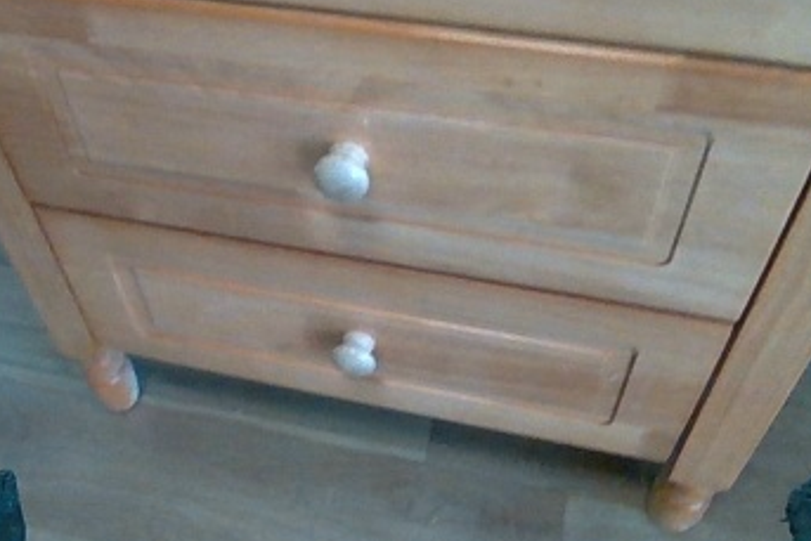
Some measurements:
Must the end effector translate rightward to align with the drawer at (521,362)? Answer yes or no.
Yes.
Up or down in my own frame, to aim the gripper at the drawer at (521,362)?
Down.
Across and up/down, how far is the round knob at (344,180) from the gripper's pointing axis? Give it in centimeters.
0.3 centimeters to the right, then 9.5 centimeters down.
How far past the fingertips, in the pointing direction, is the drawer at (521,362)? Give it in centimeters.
35.0 centimeters.
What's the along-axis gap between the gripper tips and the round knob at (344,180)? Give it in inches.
11.8 inches.
